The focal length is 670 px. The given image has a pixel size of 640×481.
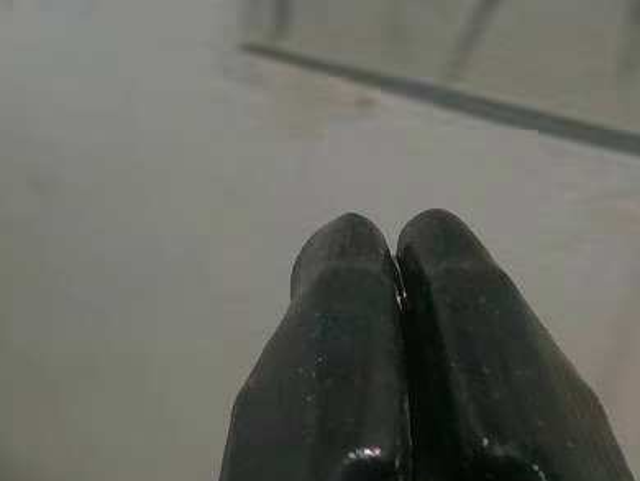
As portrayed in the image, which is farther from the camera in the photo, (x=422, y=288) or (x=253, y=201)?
(x=253, y=201)

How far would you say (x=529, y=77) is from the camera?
335mm

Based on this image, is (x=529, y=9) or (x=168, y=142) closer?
(x=529, y=9)

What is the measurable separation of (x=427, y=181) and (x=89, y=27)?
0.901 ft

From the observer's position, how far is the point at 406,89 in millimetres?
371

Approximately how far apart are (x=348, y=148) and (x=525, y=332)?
34.2 cm

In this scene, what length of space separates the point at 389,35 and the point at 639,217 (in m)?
0.16

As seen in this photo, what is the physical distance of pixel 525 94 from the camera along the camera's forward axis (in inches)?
13.32

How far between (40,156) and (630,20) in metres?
0.45

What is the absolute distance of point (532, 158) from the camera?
35.0 cm

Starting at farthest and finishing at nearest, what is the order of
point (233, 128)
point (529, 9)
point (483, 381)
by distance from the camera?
point (233, 128) > point (529, 9) > point (483, 381)

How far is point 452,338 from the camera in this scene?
6.7 cm

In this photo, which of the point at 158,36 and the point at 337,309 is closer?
the point at 337,309

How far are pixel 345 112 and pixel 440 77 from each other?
0.06m

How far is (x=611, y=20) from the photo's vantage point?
306 millimetres

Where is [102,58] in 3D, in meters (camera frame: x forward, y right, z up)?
(0.482, -0.158, 0.133)

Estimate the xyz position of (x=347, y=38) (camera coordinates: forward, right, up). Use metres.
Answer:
(0.377, 0.016, 0.116)

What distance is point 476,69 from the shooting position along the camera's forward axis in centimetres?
34.7

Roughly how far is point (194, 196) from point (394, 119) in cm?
17.2

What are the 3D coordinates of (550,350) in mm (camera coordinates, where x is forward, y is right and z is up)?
(69, 24, -11)

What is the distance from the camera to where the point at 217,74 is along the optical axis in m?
0.43

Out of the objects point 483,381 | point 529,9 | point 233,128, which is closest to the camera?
point 483,381

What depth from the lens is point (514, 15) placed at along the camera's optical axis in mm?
326
